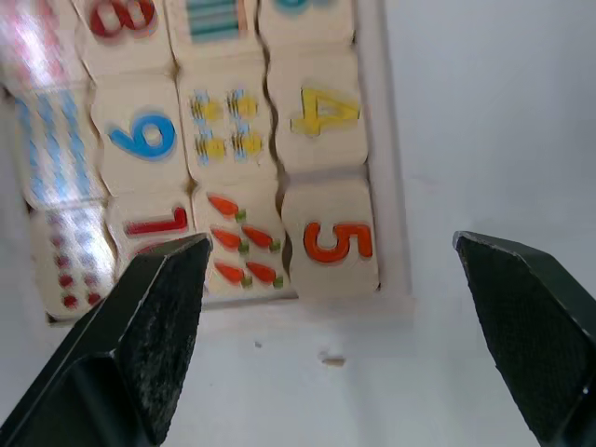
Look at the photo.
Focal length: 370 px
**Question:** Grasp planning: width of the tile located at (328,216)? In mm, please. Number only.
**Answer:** 27

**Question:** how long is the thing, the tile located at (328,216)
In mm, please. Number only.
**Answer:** 38

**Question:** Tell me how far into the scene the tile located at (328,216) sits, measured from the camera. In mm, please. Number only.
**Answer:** 118

